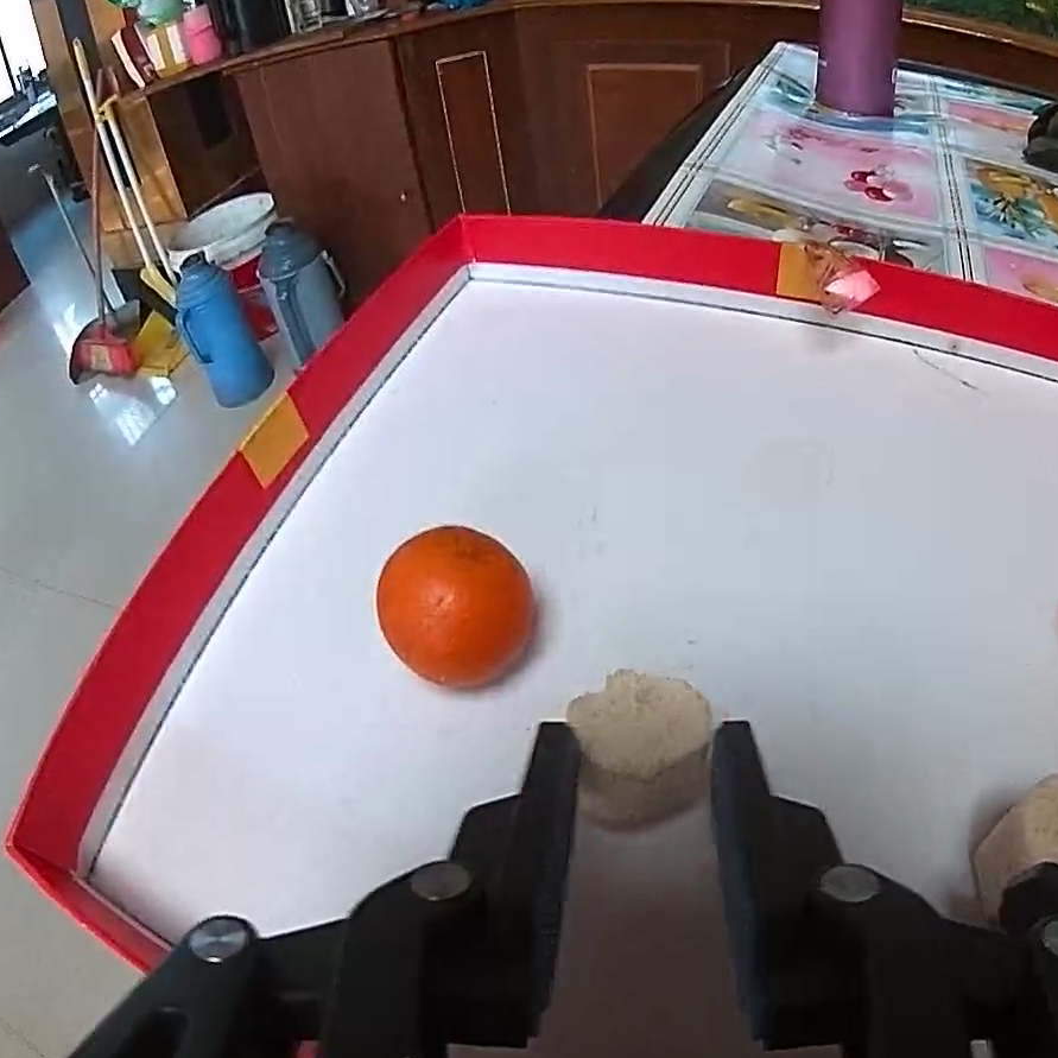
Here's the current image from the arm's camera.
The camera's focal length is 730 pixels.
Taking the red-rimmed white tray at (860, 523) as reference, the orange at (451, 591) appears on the left side in the photo.
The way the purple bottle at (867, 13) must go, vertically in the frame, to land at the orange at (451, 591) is down.
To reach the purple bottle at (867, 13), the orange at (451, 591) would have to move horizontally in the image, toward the right.
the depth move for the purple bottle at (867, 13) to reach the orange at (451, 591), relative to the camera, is closer
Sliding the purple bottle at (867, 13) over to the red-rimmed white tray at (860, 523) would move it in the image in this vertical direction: down.
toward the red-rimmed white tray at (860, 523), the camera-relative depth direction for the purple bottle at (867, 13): closer
